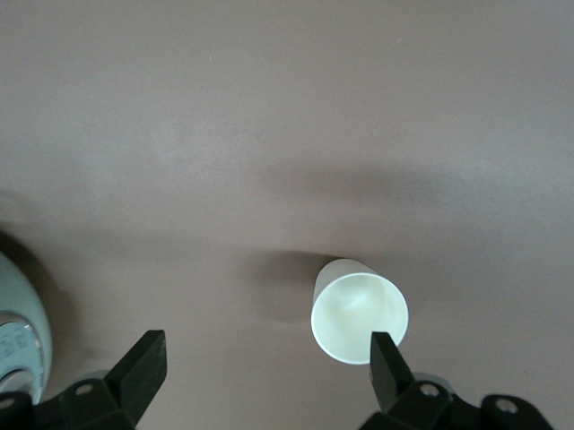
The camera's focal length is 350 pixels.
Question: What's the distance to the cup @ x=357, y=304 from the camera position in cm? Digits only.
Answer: 35.5

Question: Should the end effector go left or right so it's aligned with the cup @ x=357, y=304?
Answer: right

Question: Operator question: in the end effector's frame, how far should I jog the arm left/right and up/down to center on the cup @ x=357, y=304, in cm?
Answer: right by 7.9, down by 4.2

